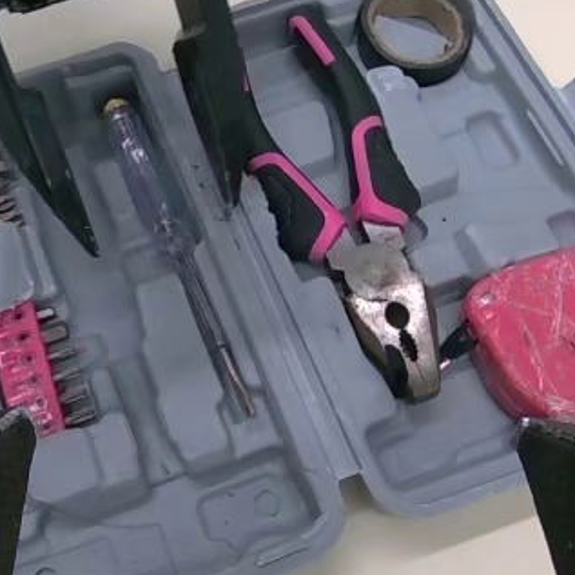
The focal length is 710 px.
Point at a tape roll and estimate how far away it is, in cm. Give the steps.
Location: (403, 4)
Edge pixels: (361, 15), (467, 53)
Span in the image = sqrt((467 - 361)^2 + (53 - 15)^2) = 113 px
Actual span: about 4.1 cm
Distance = focal length * actual span / span in the image = 710 * 4.1 / 113 = 25.8 cm
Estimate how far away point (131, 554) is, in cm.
21.4
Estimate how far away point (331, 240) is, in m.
0.23
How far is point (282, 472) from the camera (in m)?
0.22
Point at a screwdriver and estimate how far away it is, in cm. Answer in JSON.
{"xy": [126, 131], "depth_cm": 24.9}
